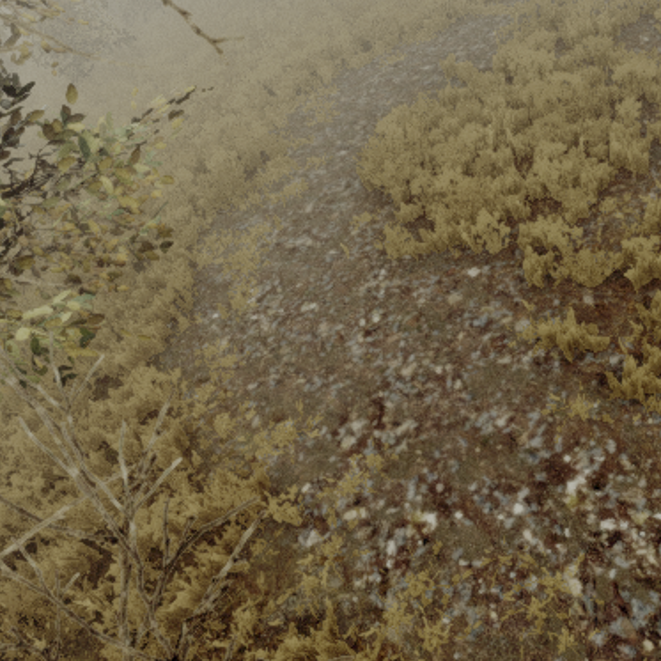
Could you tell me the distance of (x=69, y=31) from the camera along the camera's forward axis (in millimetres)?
19852

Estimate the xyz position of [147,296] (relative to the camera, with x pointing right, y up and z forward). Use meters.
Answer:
(-2.71, 0.59, 9.18)

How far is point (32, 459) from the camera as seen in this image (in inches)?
293

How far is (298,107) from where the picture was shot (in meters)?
12.7

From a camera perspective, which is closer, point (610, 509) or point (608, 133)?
point (610, 509)

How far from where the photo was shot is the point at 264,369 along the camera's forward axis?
279 inches

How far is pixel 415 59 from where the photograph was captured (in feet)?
40.1

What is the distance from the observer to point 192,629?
2.76 metres

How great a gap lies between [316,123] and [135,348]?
6.23 meters

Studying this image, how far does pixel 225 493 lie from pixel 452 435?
2139 mm

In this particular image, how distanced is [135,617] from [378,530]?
1.92 m

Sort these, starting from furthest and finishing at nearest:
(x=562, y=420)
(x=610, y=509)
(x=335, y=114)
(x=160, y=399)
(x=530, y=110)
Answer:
(x=335, y=114), (x=530, y=110), (x=160, y=399), (x=562, y=420), (x=610, y=509)

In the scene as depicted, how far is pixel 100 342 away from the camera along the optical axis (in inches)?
339

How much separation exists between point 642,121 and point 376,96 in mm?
5829

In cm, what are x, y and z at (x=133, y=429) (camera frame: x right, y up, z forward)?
(-211, -102, 695)

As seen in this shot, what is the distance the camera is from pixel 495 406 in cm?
539

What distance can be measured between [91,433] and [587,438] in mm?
5467

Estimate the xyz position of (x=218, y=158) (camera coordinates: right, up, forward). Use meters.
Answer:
(-2.05, 3.25, 10.65)

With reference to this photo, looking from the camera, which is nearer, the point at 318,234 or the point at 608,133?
the point at 608,133

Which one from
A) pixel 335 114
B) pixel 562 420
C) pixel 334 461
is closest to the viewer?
pixel 562 420

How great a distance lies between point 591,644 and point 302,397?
3.57 m

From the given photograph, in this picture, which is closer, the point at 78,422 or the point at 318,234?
the point at 78,422

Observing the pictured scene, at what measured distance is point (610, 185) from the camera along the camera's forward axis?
6.75 m
